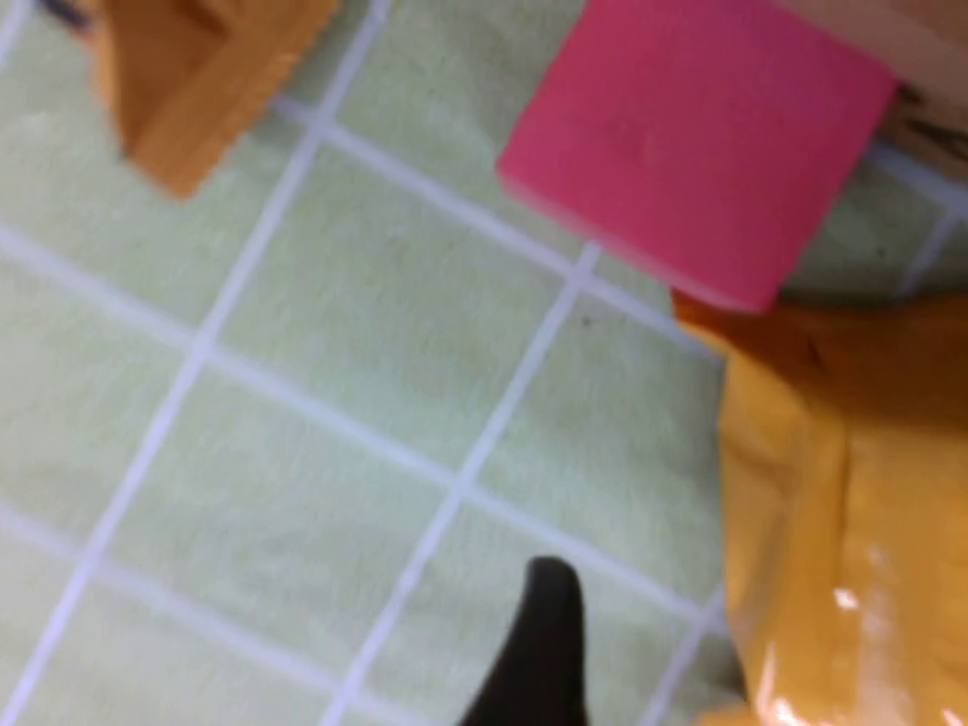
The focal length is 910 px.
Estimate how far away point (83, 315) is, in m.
0.15
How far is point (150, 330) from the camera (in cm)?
15.6
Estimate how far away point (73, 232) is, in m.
0.15
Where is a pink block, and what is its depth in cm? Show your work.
Pixel: (693, 132)
Endpoints: (561, 50), (829, 206)
Apparent span = sqrt((829 - 561)^2 + (206 - 50)^2) = 310 px
Physical span ≈ 3.9 cm
Distance = focal length * physical span / apparent span = 910 * 3.9 / 310 = 11.4 cm
